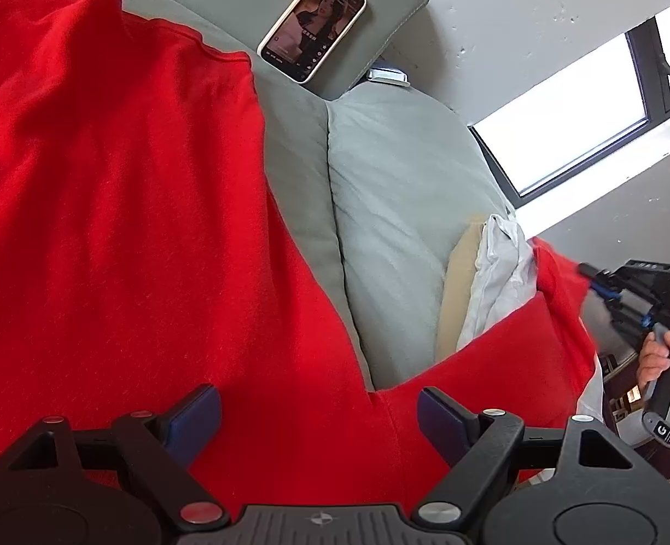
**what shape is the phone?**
rectangle with rounded corners

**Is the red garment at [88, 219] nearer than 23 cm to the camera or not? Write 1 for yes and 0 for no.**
1

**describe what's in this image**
A black two-fingered gripper is over a red cloth spread on a grey-green sofa, with a phone lying on the sofa and another handheld gripper at the right by a window.

